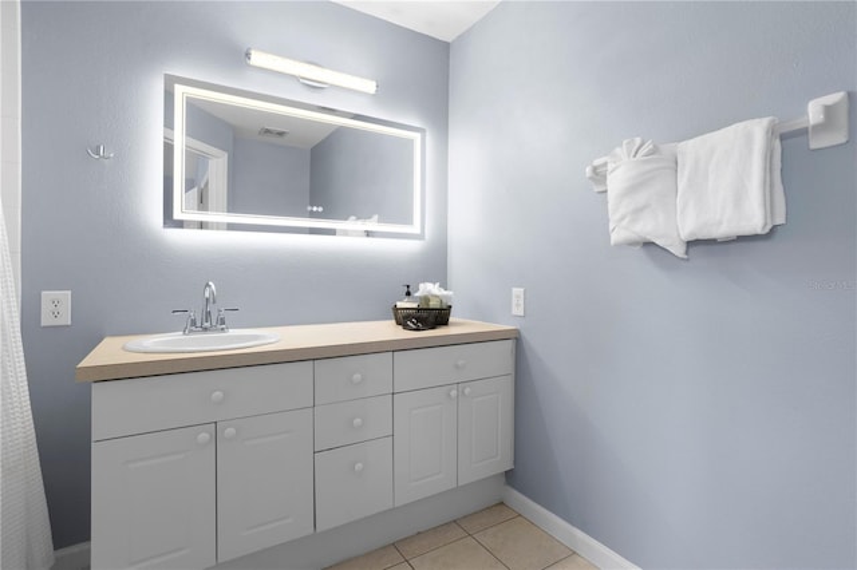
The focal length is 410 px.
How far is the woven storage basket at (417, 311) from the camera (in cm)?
183.5
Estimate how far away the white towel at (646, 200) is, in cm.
126.6
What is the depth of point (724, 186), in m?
1.077
